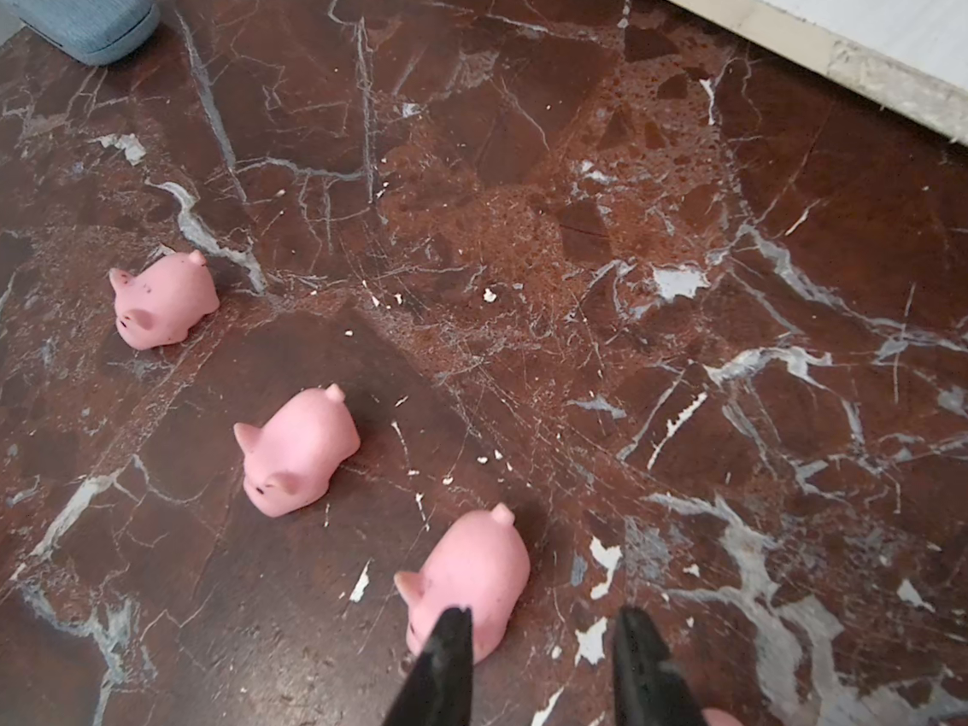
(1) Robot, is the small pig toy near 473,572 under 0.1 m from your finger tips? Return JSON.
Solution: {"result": true}
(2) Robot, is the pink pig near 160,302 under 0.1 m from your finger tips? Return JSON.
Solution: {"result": false}
